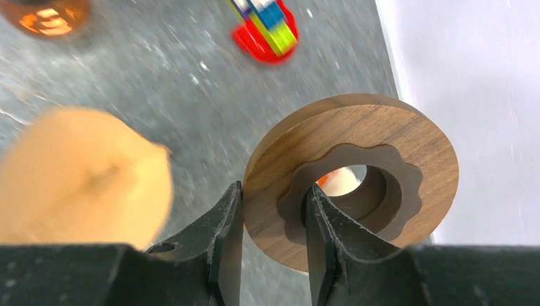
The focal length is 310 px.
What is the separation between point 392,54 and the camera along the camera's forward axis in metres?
0.584

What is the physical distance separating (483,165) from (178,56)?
53.4cm

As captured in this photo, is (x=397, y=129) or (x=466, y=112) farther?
(x=466, y=112)

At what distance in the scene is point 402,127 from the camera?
0.405ft

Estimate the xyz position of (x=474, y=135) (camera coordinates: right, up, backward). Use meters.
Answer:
(0.357, 0.031, -0.519)

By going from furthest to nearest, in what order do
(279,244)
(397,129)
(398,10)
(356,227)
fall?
(398,10), (279,244), (397,129), (356,227)

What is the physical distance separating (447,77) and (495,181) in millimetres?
199

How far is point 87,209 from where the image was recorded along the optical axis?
24.0 centimetres

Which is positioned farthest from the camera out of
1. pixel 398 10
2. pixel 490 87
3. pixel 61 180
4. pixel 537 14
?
pixel 398 10

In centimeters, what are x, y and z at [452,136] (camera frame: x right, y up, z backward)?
(34.0, 3.0, -55.7)

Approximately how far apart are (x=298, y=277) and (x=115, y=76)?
421 mm

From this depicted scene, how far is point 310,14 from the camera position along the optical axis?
0.506 meters

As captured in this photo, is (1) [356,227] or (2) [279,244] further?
(2) [279,244]

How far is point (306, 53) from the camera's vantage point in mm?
507

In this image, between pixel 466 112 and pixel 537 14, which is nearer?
pixel 537 14

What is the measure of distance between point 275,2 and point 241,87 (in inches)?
5.03

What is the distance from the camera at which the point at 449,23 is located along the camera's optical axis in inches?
19.23

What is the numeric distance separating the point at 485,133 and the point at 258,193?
521 mm

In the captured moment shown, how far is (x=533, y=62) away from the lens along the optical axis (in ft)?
1.347

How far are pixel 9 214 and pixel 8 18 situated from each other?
276 mm

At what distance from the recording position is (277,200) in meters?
0.139

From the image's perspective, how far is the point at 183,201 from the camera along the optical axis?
43.9 centimetres

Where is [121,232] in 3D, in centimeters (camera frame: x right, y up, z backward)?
(-10.8, -5.8, -22.4)
